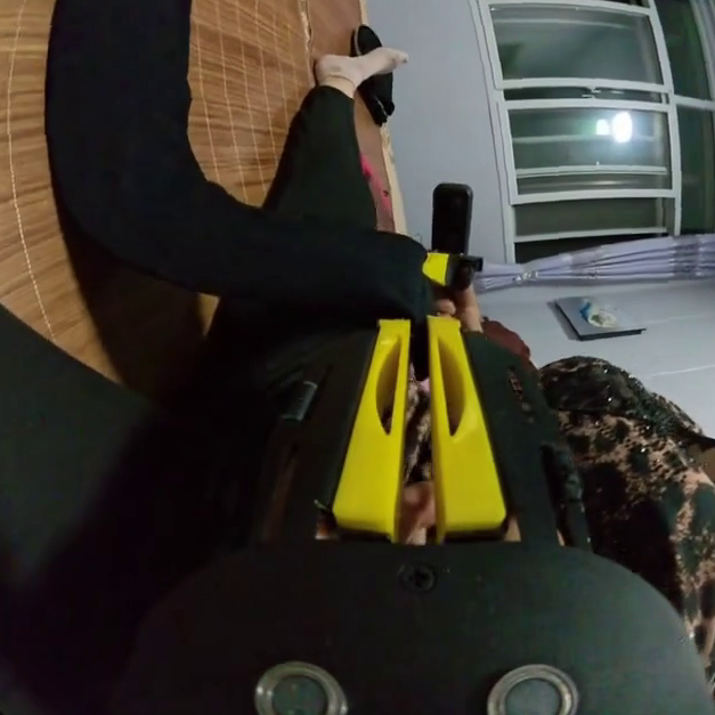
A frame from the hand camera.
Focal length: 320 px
What is the distance between the spot at pixel (552, 268) and the spot at pixel (519, 50), measured point to point? Use feet. Reply in plain English. Answer: The distance from the spot at pixel (552, 268) to the spot at pixel (519, 50) is 5.2 feet.
How far is the spot at pixel (461, 440) away from the spot at pixel (221, 131)? Use feet. Reply in plain English. Answer: The estimated distance from the spot at pixel (221, 131) to the spot at pixel (461, 440) is 1.6 feet.
the camera and the spot at pixel (461, 440) less than 0.1 feet apart? Answer: No
